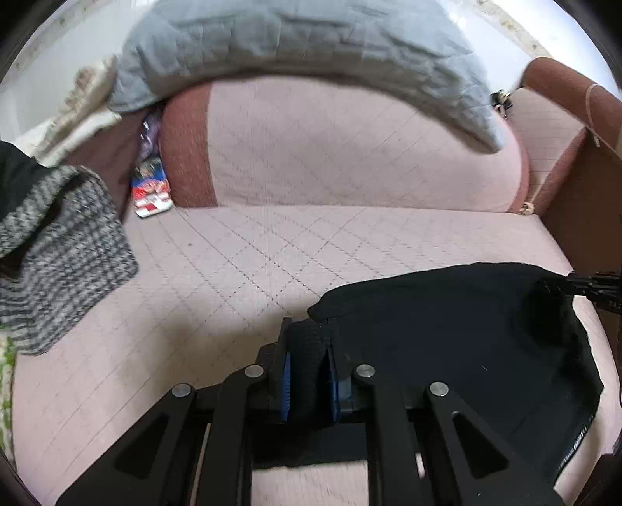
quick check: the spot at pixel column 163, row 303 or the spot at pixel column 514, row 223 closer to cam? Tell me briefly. Should be the spot at pixel column 163, row 303.
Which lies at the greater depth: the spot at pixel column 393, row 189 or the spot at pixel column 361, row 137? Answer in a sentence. The spot at pixel column 393, row 189 is the more distant one.
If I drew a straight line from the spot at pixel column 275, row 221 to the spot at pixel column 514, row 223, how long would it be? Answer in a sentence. They're about 52.1 centimeters apart.
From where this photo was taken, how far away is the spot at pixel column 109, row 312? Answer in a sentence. It's about 19.3 centimeters away.
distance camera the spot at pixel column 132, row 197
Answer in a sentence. The depth is 28.6 centimeters.
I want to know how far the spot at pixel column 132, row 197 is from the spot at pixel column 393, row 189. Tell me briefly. ~41.7 centimeters
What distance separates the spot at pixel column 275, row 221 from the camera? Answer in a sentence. It's roughly 31.4 centimeters from the lens.
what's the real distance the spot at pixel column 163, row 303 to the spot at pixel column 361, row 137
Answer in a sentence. It comes to 32.9 centimeters.
